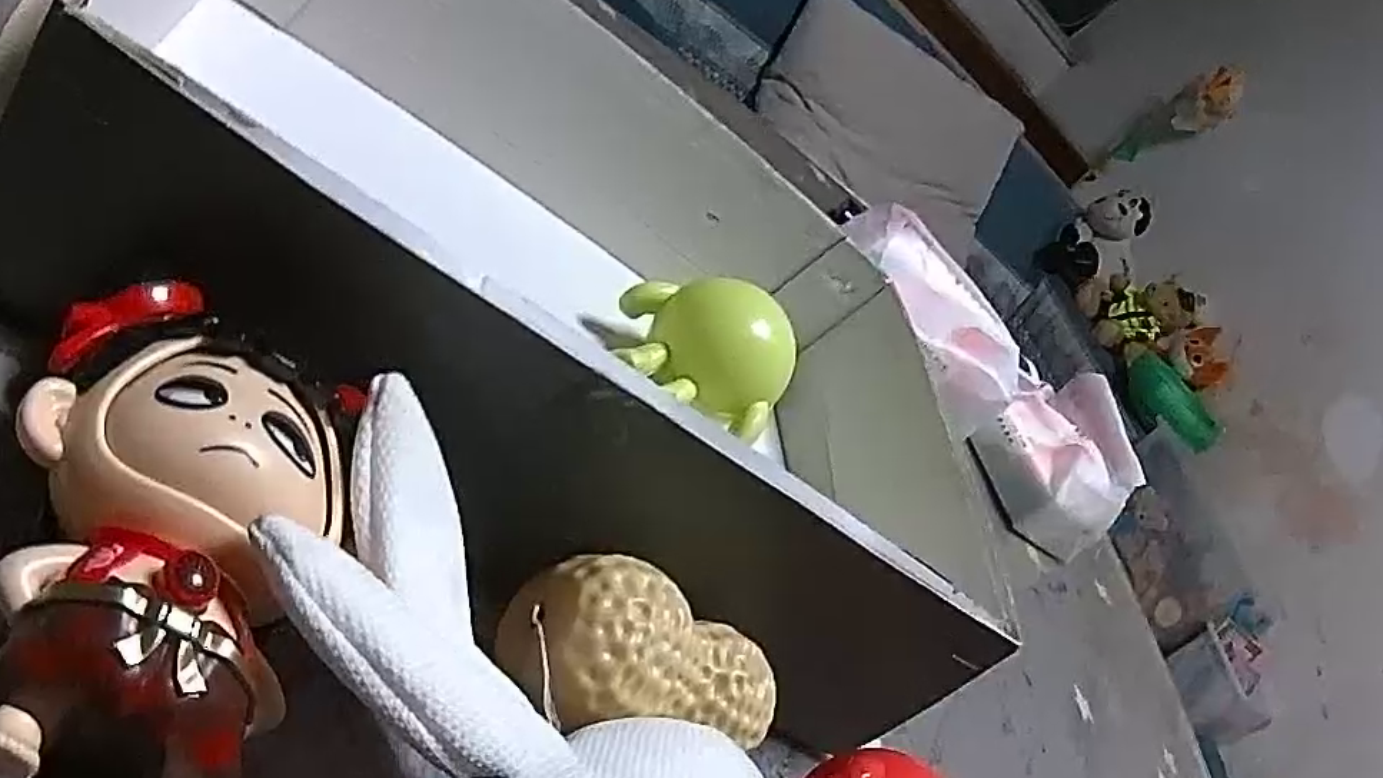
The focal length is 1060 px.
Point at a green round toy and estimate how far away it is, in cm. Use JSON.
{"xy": [721, 345], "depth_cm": 33.4}
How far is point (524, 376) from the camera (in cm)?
20.5
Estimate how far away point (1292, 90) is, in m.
2.24
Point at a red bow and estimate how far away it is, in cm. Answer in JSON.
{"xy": [158, 301], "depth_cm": 17.1}
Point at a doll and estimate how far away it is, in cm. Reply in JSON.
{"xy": [166, 429], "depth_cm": 15.4}
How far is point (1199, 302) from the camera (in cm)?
232.7
